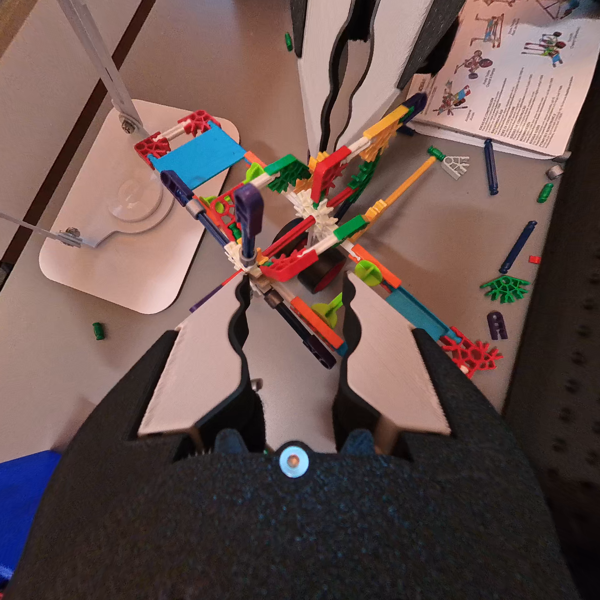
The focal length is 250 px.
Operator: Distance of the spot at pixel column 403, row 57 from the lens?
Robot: 13 cm
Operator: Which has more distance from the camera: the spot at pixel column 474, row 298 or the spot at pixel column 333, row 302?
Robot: The spot at pixel column 474, row 298
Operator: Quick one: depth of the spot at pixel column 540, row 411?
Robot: 19 cm
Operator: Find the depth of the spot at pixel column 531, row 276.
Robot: 22 cm
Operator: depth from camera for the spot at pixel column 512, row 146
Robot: 24 cm
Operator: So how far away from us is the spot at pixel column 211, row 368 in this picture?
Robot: 8 cm
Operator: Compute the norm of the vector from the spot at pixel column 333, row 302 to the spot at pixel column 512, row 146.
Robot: 25 cm
